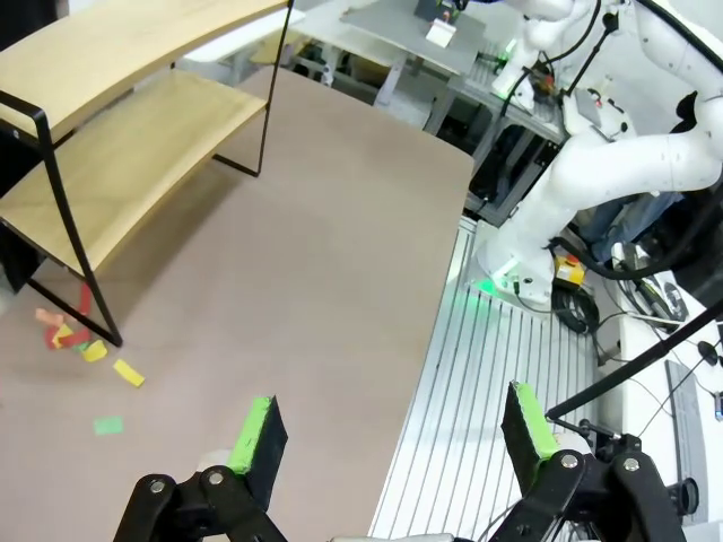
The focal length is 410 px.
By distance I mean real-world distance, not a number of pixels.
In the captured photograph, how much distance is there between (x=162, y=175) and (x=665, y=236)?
321.5cm

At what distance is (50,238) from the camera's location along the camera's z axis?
358mm

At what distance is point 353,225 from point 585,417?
2.252ft

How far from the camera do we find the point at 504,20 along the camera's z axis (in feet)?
8.026

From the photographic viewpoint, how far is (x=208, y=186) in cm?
68.1

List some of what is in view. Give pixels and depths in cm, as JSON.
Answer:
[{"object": "scraps", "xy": [86, 346], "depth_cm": 45.9}, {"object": "shelf", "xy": [124, 137], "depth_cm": 47.4}]

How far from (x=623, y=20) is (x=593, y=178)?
2.009m

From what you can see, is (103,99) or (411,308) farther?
(411,308)

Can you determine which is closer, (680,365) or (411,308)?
(411,308)

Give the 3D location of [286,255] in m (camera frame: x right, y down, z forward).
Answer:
(-0.127, -0.035, 0.651)

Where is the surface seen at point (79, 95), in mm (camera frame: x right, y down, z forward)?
(-227, -145, 246)

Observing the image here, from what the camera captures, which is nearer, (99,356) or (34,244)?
(34,244)

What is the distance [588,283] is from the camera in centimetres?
106.4

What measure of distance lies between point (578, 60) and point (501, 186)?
1.449 m

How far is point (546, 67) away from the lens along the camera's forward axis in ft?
7.170

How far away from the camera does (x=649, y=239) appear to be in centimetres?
268.7

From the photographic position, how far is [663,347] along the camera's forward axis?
0.456m

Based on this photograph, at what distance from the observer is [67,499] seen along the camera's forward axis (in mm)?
342
